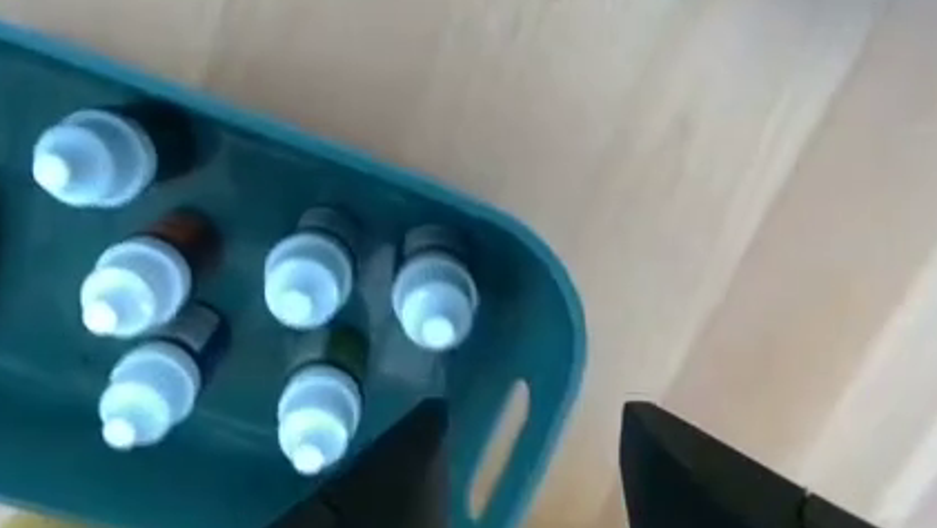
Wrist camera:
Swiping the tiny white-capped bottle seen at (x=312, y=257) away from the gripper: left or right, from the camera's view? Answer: left
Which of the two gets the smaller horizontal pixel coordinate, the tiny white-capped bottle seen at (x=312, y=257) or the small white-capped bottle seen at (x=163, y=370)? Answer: the small white-capped bottle
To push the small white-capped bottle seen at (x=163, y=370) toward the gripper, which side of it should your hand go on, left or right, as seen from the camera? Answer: left
